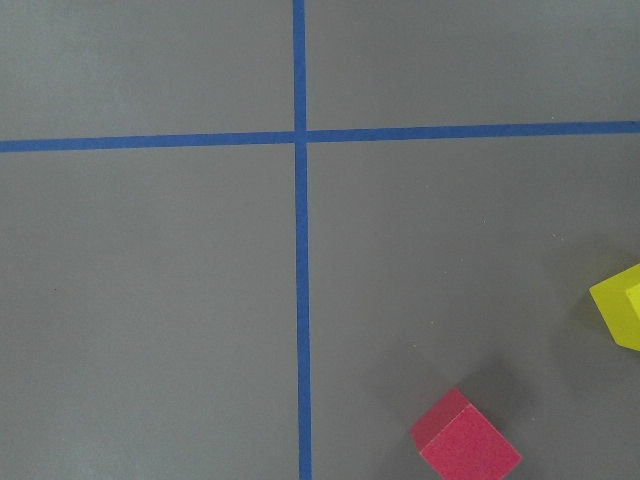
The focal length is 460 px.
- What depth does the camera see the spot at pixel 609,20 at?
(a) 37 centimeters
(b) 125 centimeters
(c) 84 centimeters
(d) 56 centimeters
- (a) 37 centimeters
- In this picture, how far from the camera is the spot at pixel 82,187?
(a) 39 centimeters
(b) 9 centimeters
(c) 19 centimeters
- (a) 39 centimeters
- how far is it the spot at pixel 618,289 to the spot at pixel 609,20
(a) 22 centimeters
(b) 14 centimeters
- (a) 22 centimeters
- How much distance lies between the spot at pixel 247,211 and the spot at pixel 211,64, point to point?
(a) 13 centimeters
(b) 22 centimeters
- (a) 13 centimeters
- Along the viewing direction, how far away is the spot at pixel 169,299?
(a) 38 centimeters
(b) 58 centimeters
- (a) 38 centimeters
